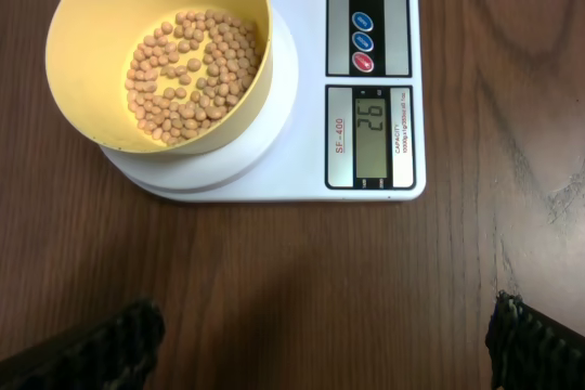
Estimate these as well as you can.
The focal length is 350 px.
What planar move lines the claw up with the pale yellow bowl located at [88, 76], no forward motion, in cm? Roughly is fine. Tell me briefly. Answer: Approximately 13 cm to the left and 5 cm up.
Up or down in my own frame, to aim at the white scale located at [304, 130]? Tell me briefly. Answer: Looks like up.
